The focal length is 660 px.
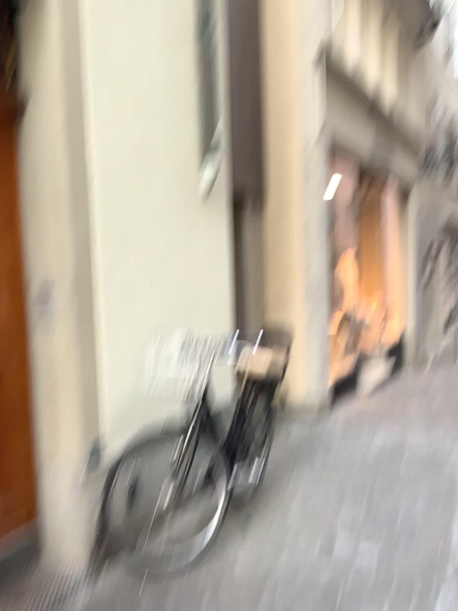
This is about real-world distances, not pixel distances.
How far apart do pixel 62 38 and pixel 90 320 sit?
127 centimetres

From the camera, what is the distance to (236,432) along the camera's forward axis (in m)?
4.39

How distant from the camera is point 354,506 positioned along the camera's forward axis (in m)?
4.07

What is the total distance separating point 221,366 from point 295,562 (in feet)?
5.06

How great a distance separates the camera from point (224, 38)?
4.64m

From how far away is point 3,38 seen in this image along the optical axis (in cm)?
305

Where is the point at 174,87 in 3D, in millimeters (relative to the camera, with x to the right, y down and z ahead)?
(-328, -1305, 4033)

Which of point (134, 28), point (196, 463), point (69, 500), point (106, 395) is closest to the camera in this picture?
point (69, 500)

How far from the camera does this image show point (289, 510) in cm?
411

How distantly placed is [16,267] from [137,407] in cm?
100

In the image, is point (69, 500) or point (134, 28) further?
point (134, 28)

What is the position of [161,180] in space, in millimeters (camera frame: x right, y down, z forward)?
(-390, -723, 3884)

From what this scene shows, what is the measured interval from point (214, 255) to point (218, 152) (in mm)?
699

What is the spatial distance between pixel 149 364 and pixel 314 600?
1.44 m

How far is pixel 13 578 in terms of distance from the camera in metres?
3.01

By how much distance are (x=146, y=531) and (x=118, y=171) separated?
6.52 feet

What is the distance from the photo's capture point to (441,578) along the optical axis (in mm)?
3180

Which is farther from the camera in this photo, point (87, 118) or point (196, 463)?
point (196, 463)

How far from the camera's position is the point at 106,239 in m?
3.34

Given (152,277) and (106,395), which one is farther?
(152,277)

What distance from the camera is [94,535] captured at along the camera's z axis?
3175 millimetres

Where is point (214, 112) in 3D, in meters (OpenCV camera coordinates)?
(-0.10, -1.29, 4.52)

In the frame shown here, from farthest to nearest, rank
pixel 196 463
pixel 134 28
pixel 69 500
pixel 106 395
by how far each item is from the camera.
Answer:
pixel 196 463 > pixel 134 28 > pixel 106 395 > pixel 69 500
